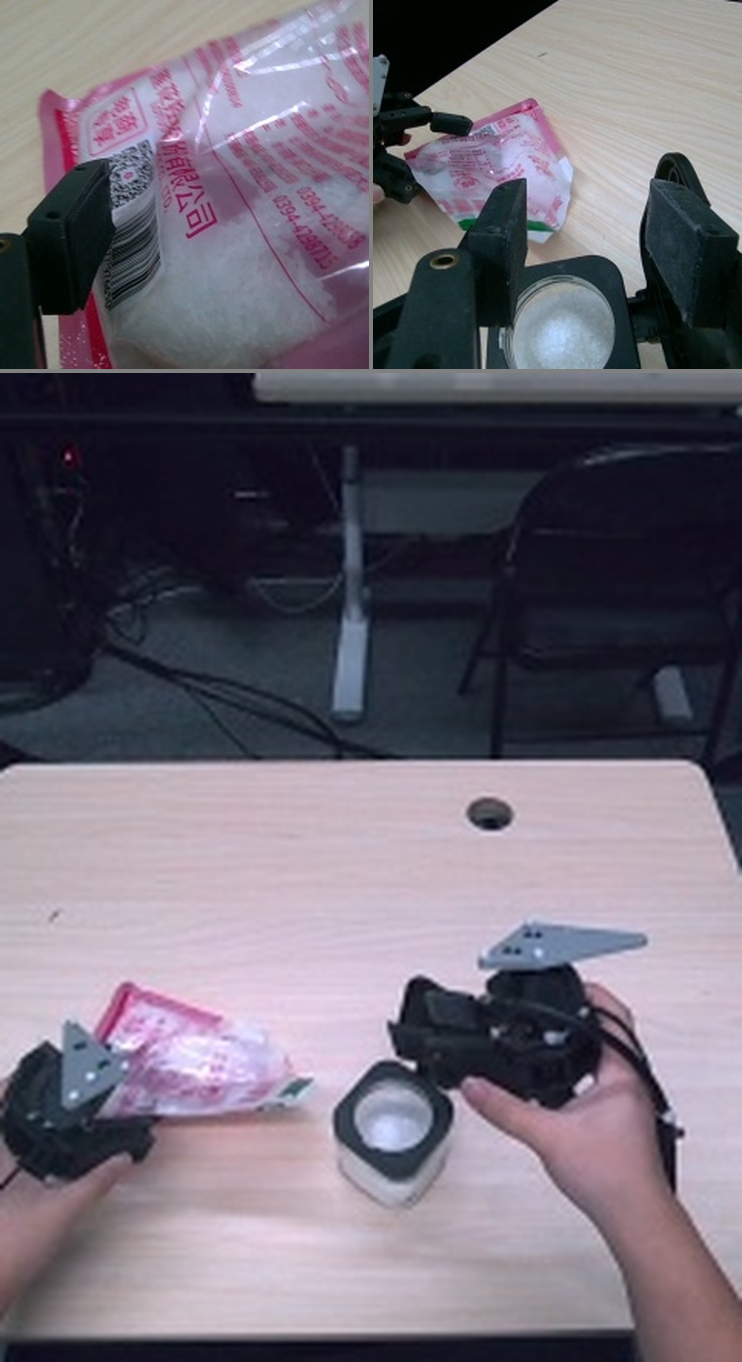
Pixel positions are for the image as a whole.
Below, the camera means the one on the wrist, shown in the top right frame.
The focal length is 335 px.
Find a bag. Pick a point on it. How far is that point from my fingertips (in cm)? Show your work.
Where the fingertips would meet: pixel (586, 204), depth ≈ 11.2 cm
Bag: pixel (496, 164), depth ≈ 31.5 cm
Forward = object depth − fingertip depth = 31.5 − 11.2 = 20.3 cm
Right of the fingertips ≈ -6.8 cm
Down from the fingertips ≈ -2.4 cm
Straight-line distance = √(forward² + right² + down²) = √(20.3² + (-6.8)² + (-2.4)²) = 21.5 cm
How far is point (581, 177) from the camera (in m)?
0.329
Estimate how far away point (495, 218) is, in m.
0.078
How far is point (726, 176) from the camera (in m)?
0.291
